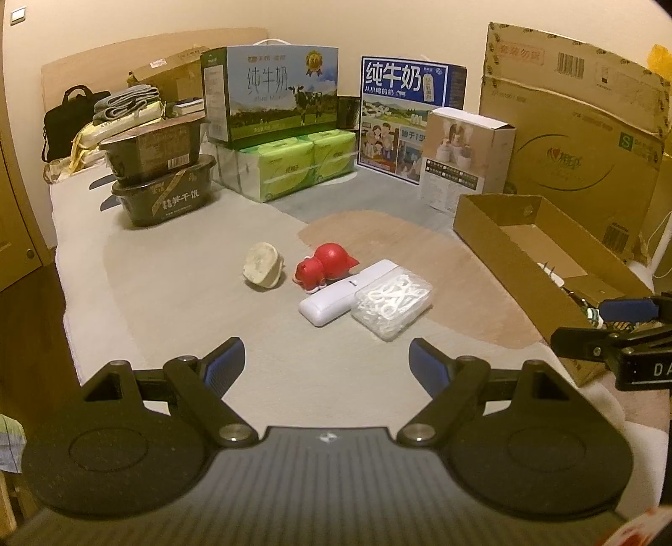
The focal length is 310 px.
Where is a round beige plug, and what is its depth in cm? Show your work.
Position in the image: (263, 266)
Endpoints: (258, 287), (269, 243)
Size in pixels = sqrt((269 - 258)^2 + (287 - 243)^2) = 45 px
Real size ≈ 5.3 cm
Depth = focal length * real size / size in pixels = 310 * 5.3 / 45 = 36.5 cm
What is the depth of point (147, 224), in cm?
48.9
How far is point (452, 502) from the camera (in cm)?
3.9
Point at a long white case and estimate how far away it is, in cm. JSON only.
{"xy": [336, 296], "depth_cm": 33.5}
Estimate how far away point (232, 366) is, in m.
0.117
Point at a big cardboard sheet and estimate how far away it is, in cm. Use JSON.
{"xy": [576, 122], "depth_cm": 38.3}
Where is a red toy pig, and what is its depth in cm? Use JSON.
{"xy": [324, 267], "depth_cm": 36.1}
